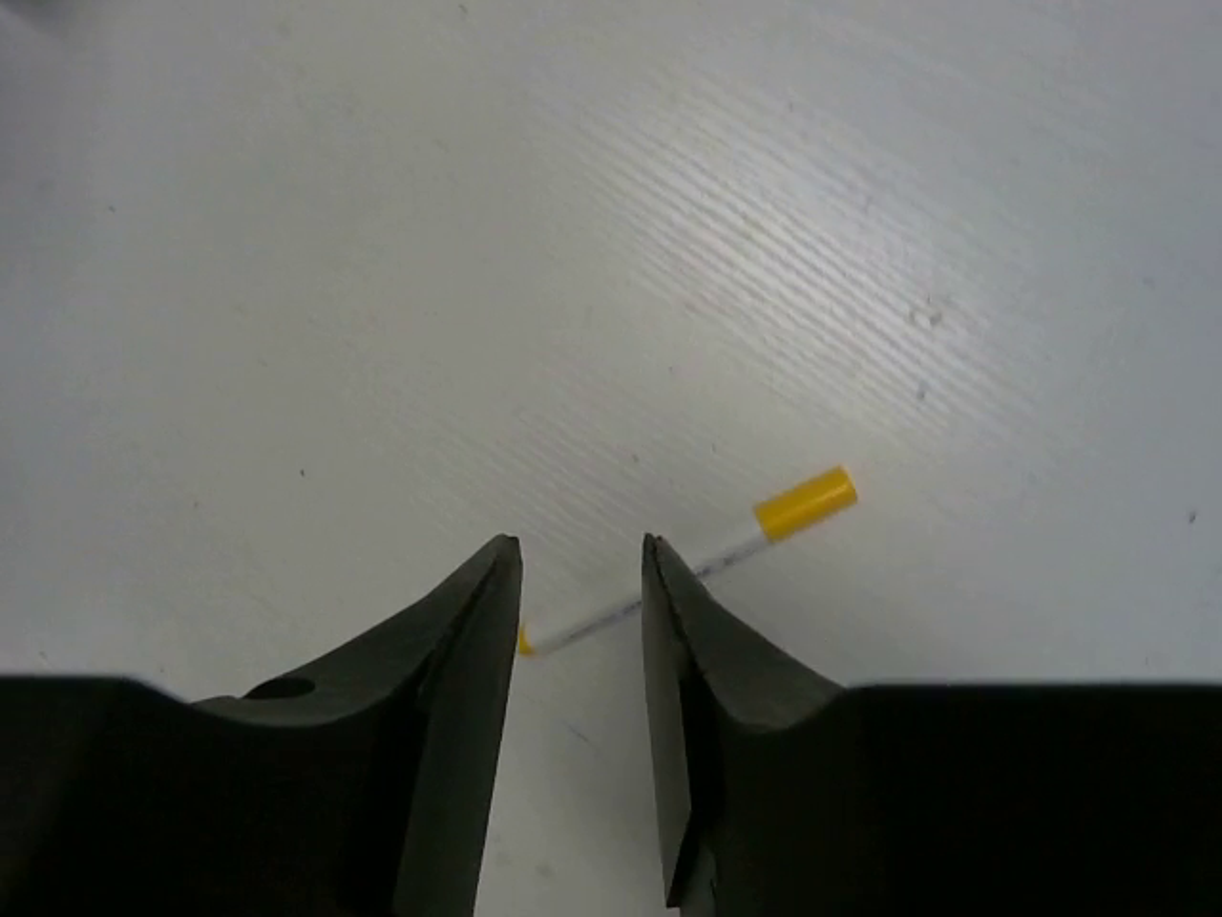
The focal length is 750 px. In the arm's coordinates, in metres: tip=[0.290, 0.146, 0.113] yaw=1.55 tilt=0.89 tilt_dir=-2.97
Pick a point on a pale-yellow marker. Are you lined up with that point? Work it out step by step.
Pale-yellow marker: pixel (825, 495)
Where the gripper would land if lowered straight down: (662, 515)
Offset right in the image: about 0.052 m
Offset up in the image: about 0.008 m
Image right, in the arm's axes = (cos(yaw), sin(yaw)) = (cos(1.55), sin(1.55)) = (0.021, 1.000)
Image up, in the arm's axes = (-sin(yaw), cos(yaw)) = (-1.000, 0.021)
Move = offset right * image right + offset up * image up = 0.052 * (0.021, 1.000) + 0.008 * (-1.000, 0.021) = (-0.007, 0.052) m
Goal = tip + move = (0.290, 0.146) + (-0.007, 0.052) = (0.283, 0.198) m
Distance to move = sqrt((-0.007)^2 + 0.052^2) = 0.052 m
Lined up (within 0.02 m)? 0.052 >= 0.02, so no
